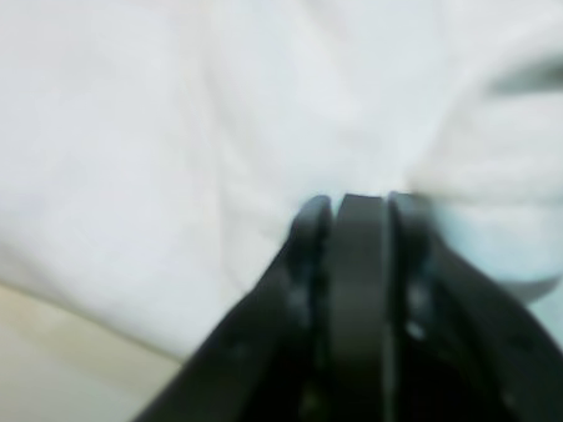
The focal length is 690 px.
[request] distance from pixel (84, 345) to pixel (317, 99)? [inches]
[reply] 2.8
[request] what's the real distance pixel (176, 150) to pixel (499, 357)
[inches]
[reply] 3.6
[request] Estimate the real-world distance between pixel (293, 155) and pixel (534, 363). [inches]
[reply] 2.7
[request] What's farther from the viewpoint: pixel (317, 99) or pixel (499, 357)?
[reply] pixel (317, 99)
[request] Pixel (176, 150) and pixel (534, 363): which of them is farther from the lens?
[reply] pixel (176, 150)
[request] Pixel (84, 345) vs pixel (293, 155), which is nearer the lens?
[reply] pixel (293, 155)
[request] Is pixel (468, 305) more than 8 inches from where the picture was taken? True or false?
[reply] false
